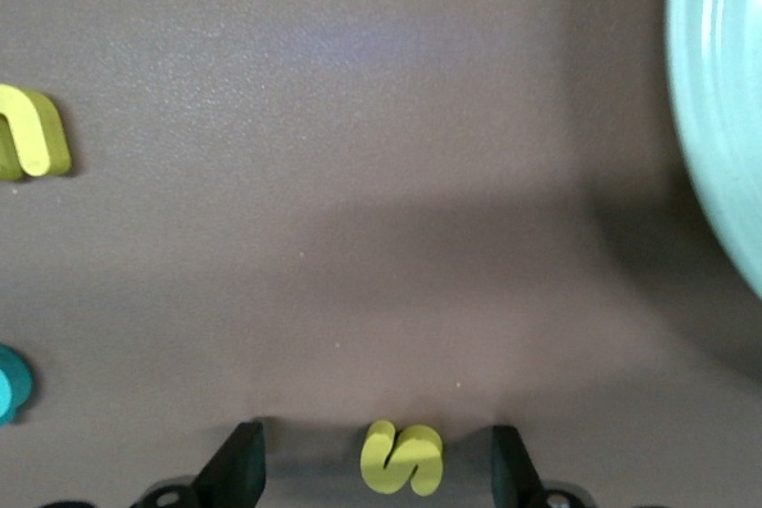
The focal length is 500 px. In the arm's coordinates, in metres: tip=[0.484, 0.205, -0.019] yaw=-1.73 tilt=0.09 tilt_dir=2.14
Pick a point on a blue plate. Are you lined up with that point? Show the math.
Blue plate: pixel (742, 12)
Where the gripper would land: (381, 445)
Error right in the image: about 0.088 m
Error up in the image: about 0.123 m
Image right, in the arm's axes = (cos(yaw), sin(yaw)) = (cos(-1.73), sin(-1.73)) = (-0.159, -0.987)
Image up, in the arm's axes = (-sin(yaw), cos(yaw)) = (0.987, -0.159)
Move = error right * image right + error up * image up = 0.088 * (-0.159, -0.987) + 0.123 * (0.987, -0.159) = (0.107, -0.106) m
Goal = tip + move = (0.484, 0.205) + (0.107, -0.106) = (0.591, 0.099) m
Length of the move = sqrt(0.107^2 + (-0.106)^2) = 0.151 m
Lined up (within 0.02 m)? 0.151 >= 0.02, so no
